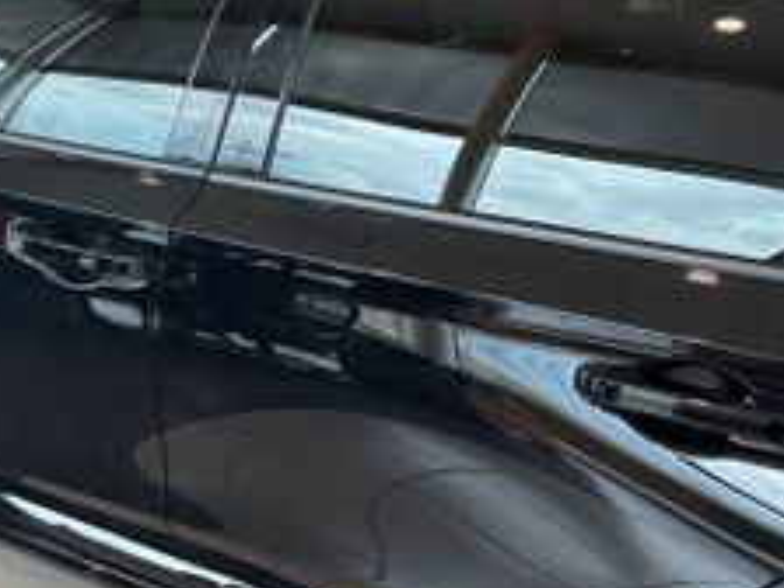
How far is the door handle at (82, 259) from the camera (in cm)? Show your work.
Edge pixels: (3, 236), (148, 286)
True size ~ 24.0 cm
Size in pixels = sqrt((148 - 3)**2 + (286 - 236)**2) = 153 px
Focal length ~ 1050 px
Depth = focal length * true size / size in pixels = 1050 * 24.0 / 153 = 164.7 cm
